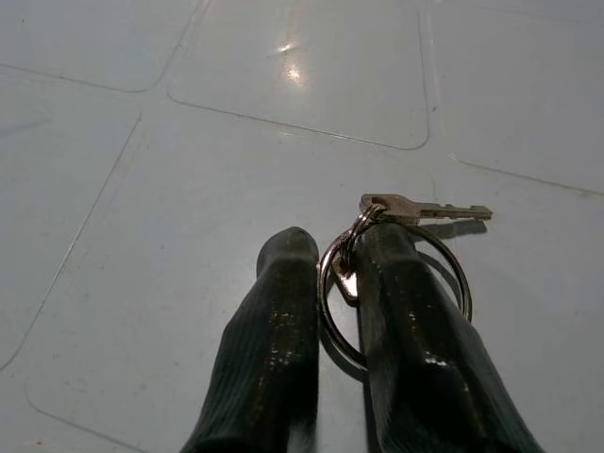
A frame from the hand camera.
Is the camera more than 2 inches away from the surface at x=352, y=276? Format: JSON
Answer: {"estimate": true}
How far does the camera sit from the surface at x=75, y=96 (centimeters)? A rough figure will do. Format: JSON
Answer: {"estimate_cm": 15}
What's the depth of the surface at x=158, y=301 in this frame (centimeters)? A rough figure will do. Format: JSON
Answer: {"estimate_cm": 10}
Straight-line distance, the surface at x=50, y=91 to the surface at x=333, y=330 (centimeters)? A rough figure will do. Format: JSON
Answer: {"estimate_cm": 14}
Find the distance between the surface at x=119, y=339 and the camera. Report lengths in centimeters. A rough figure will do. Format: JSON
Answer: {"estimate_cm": 10}
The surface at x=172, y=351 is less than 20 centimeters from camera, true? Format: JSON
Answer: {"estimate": true}
